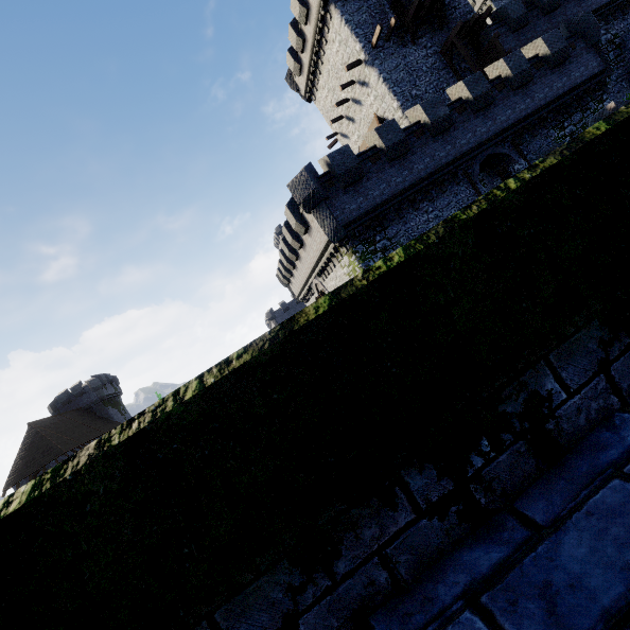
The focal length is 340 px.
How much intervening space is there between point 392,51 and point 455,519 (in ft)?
102

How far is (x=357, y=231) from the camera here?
18050mm

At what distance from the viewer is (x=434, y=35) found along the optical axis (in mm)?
25547

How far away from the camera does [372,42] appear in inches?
958

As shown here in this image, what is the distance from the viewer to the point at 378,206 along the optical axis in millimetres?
17865

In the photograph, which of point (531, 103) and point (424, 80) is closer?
point (531, 103)

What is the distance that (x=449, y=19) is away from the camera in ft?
84.9

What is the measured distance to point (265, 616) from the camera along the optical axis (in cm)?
108

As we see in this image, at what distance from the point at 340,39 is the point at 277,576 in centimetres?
3296

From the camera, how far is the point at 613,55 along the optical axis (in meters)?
25.4

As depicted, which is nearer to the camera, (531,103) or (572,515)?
(572,515)

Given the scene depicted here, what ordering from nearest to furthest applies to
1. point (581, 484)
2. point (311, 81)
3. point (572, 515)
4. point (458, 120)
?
point (572, 515) < point (581, 484) < point (458, 120) < point (311, 81)

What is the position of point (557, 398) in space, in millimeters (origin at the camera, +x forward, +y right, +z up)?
(1322, 943, -323)

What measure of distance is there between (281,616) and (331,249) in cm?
1878

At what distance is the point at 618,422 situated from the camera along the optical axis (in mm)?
1292

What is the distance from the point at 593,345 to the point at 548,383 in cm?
26

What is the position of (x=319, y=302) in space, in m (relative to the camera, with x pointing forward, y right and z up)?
(1.27, 0.02, 0.05)

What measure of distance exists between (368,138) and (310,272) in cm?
1011

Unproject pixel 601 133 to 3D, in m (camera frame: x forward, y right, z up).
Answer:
(1.50, 1.24, 0.79)

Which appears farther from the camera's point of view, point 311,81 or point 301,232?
point 311,81

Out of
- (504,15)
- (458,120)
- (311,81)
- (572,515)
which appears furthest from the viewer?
(311,81)

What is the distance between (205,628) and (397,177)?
1960cm

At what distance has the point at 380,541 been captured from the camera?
1163 mm
